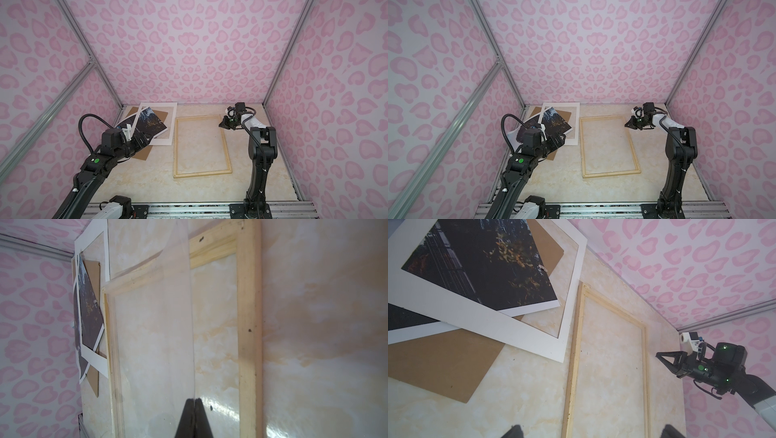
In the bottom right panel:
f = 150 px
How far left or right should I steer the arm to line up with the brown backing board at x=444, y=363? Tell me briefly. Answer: Close to 22 cm to the left.
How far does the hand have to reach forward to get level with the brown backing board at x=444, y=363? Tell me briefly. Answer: 13 cm along the approach axis.
